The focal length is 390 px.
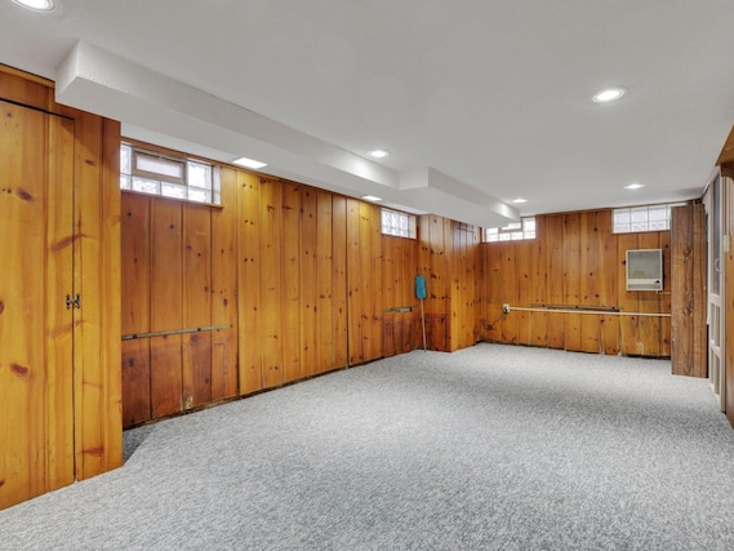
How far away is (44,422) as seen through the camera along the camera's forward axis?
2410 millimetres

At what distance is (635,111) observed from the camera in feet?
9.02

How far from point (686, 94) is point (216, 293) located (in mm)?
4209

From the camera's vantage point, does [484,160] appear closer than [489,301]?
Yes

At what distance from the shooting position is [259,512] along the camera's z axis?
217 cm

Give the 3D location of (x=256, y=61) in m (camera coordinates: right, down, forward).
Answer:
(-0.61, -1.19, 2.18)

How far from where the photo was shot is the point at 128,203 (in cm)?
348

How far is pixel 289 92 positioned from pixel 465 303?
5.57 m

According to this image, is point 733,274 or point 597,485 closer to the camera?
point 597,485

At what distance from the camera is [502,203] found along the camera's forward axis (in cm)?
602

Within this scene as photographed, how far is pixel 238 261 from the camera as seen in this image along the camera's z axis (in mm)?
4307

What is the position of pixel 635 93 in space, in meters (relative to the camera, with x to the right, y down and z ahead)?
(1.74, -1.18, 2.48)

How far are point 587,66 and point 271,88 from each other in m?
1.87

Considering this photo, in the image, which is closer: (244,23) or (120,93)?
(244,23)

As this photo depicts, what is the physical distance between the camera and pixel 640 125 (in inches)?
119

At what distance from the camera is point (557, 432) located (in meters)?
3.21

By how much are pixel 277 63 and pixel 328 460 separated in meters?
2.58

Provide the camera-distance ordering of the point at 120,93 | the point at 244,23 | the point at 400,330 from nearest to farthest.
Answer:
1. the point at 244,23
2. the point at 120,93
3. the point at 400,330

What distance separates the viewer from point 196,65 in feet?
7.35

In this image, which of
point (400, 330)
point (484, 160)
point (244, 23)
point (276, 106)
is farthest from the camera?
point (400, 330)

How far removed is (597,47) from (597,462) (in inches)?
103

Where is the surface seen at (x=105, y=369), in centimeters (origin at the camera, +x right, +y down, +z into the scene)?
(-175, 63, 266)

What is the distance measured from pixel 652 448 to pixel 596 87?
8.63 feet
